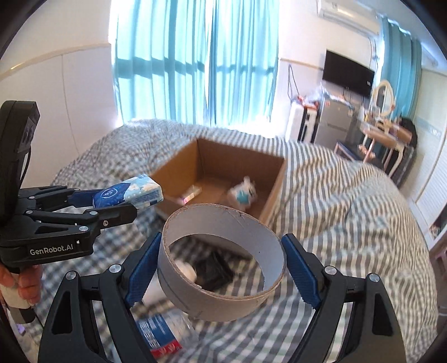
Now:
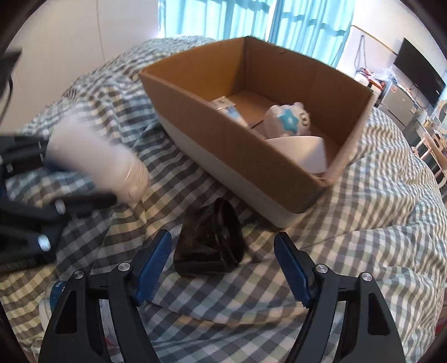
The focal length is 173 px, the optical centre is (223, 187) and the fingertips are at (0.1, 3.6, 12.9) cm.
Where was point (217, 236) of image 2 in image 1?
[218, 268]
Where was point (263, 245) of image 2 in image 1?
[243, 268]
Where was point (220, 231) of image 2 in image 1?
[218, 266]
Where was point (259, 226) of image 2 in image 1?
[236, 260]
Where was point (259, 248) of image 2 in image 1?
[241, 270]
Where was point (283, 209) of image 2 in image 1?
[243, 247]
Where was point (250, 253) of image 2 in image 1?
[237, 275]
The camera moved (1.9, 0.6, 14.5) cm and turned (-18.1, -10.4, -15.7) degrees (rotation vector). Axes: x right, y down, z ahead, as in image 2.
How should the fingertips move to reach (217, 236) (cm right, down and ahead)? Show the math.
In image 1: (218, 268)
Lens distortion: too large to triangulate
Depth: about 12.4 cm
Right of the camera: about -0.4 cm
Down from the camera: about 3.7 cm
From the fingertips = (right, down, depth) - fingertips = (-0.4, 3.7, 12.4) - (0.1, 3.6, 12.9) = (-0.5, 0.1, -0.5) cm
Between the fingers? yes
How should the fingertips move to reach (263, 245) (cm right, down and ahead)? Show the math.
In image 1: (243, 268)
Lens distortion: too large to triangulate
Depth: about 16.1 cm
Right of the camera: about 4.0 cm
Down from the camera: about 5.8 cm
From the fingertips = (right, down, depth) - fingertips = (4.0, 5.8, 16.1) - (0.1, 3.6, 12.9) = (3.9, 2.2, 3.2) cm
Between the fingers? no
